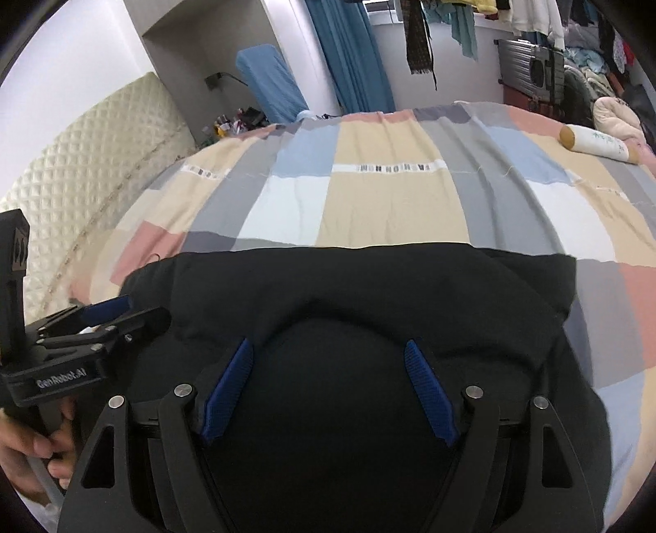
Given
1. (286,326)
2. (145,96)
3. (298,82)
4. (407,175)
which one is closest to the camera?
(286,326)

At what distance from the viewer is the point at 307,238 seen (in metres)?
0.413

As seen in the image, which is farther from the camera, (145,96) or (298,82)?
(298,82)

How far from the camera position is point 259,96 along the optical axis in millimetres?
770

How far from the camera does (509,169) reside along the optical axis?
337 millimetres

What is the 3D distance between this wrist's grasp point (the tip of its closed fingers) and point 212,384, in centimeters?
6.8

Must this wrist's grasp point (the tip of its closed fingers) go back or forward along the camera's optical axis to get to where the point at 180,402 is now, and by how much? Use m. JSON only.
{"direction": "back", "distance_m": 0.068}

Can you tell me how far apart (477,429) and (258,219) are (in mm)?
479

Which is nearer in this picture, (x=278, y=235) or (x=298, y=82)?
(x=278, y=235)

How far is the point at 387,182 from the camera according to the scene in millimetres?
433

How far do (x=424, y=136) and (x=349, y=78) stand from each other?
4.855 feet

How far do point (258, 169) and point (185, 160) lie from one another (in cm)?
30.8

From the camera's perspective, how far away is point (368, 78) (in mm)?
1428

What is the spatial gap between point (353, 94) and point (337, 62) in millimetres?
290

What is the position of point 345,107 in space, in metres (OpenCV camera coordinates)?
(0.158, -1.285, 1.638)

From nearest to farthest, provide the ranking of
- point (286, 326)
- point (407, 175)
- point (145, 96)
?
1. point (286, 326)
2. point (407, 175)
3. point (145, 96)

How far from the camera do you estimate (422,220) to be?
0.359 m

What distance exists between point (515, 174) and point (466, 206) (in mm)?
134

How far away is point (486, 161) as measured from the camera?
14.63 inches

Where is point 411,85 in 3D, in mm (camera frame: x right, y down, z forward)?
(670, -1463, 1478)

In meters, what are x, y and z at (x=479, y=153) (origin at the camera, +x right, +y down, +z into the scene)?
(0.304, -0.238, 0.389)

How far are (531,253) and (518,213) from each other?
78 millimetres

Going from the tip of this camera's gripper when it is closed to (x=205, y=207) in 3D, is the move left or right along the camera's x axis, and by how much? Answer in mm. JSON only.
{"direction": "left", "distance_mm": 292}

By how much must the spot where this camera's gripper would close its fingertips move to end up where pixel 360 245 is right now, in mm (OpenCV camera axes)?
(51, -79, 244)

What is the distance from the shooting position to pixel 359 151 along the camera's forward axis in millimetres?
515

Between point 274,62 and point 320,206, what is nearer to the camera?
point 320,206

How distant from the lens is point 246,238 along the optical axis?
0.450m
